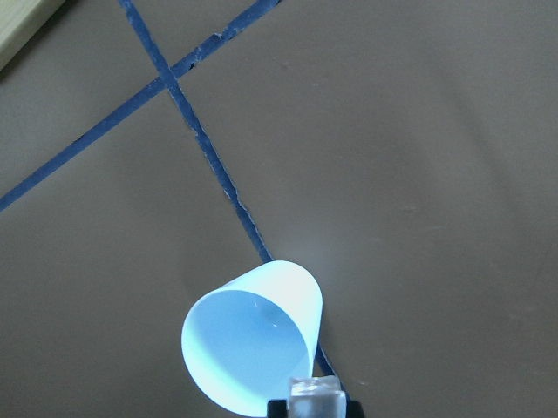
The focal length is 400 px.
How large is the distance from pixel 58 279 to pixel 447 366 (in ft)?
1.067

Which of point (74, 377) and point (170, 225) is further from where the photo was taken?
point (74, 377)

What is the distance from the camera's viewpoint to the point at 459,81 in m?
0.240

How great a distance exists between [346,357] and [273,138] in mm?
166

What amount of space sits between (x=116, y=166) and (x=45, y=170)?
7.2cm

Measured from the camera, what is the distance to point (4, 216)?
0.364 m

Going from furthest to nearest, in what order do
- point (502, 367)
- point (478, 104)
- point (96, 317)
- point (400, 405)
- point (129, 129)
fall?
point (96, 317), point (129, 129), point (400, 405), point (502, 367), point (478, 104)

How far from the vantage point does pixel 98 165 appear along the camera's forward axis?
0.325 meters

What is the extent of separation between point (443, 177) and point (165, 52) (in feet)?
0.691

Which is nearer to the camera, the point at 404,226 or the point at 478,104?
the point at 478,104

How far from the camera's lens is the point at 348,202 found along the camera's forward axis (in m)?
0.272

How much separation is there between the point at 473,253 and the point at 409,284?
0.147 feet

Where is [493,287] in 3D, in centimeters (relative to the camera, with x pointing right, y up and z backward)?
(13.5, -5.1, -25.5)

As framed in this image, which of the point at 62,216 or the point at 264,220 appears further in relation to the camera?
the point at 62,216

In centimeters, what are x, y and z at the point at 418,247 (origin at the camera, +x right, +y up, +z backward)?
(9.1, -2.6, -26.4)

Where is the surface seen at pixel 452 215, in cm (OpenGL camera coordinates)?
(10.9, -0.5, -25.4)

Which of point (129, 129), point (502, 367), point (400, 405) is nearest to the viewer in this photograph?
point (502, 367)

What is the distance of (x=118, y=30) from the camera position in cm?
29.9

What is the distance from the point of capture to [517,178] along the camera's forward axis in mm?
240

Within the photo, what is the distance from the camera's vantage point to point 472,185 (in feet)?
0.813

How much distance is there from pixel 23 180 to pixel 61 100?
83mm

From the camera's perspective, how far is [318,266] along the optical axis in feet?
0.939

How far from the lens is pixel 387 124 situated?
0.839 ft
